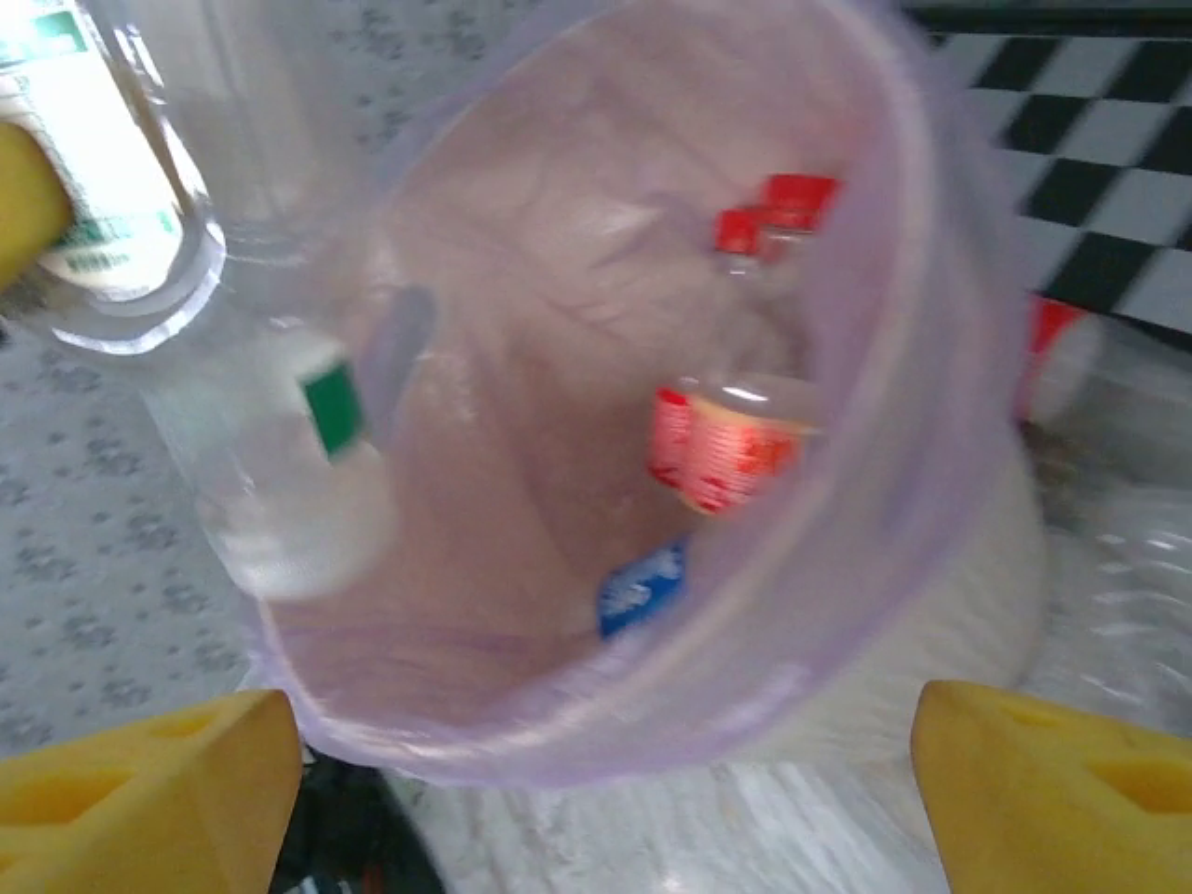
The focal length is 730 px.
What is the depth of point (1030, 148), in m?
0.425
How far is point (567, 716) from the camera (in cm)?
15.2
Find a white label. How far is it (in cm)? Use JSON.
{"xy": [60, 92], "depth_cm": 10.7}
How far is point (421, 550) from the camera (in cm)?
32.9
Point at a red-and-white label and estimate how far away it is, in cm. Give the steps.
Position in the image: (673, 405)
Edges: (665, 482), (675, 389)
Size in the image = √((675 − 665)² + (482 − 389)²) = 94 px
True size ≈ 4.4 cm
Distance = focal length × true size ÷ size in the image = 730 × 4.4 ÷ 94 = 34.2 cm
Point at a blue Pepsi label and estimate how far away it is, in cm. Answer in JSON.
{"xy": [647, 585], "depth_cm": 25.4}
